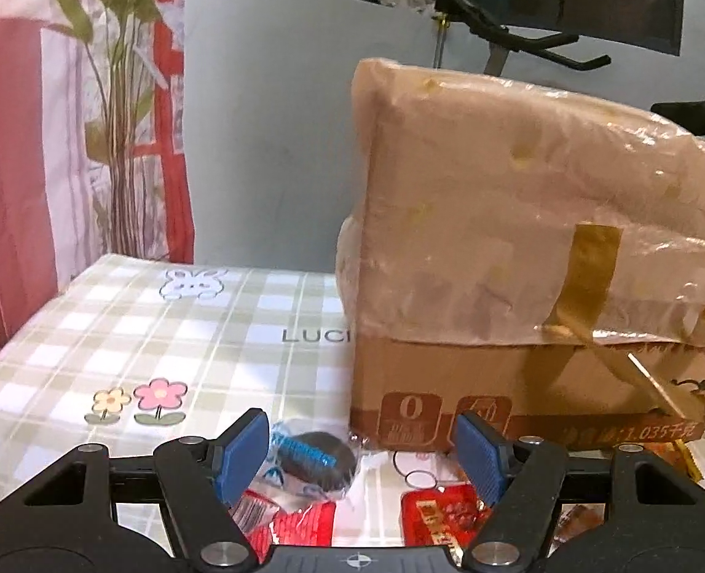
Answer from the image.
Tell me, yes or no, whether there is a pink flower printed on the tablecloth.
Yes, there is a pink flower printed on the tablecloth.
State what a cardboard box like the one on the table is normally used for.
It is normally used for storing or shipping goods.
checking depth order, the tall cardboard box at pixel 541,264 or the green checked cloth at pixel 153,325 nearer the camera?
the tall cardboard box
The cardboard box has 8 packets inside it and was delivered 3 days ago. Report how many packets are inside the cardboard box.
There are 8 packets inside the cardboard box.
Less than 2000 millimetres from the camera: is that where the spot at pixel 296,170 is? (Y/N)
Y
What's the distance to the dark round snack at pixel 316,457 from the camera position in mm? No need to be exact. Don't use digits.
two hundred twenty-eight millimetres
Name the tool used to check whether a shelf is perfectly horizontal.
A spirit level.
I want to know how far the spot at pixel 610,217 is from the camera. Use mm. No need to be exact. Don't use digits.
two hundred three millimetres
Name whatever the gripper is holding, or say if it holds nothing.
It holds nothing.
